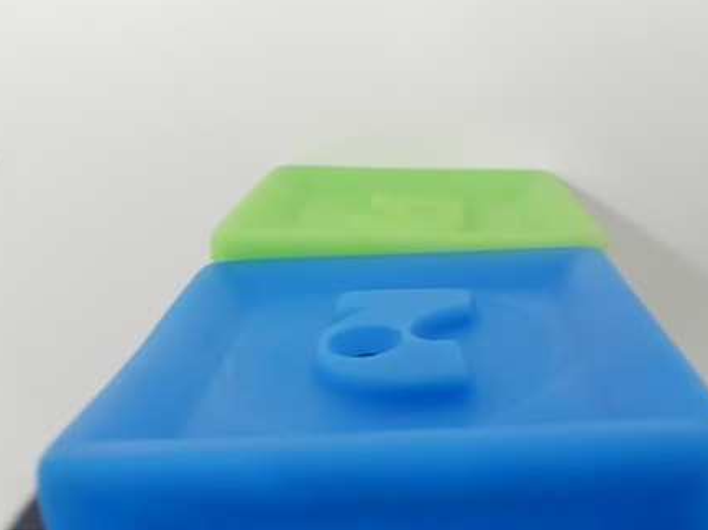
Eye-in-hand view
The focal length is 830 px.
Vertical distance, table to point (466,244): 5 centimetres
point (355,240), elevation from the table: 5 centimetres
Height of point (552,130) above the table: 0 centimetres
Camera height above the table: 16 centimetres
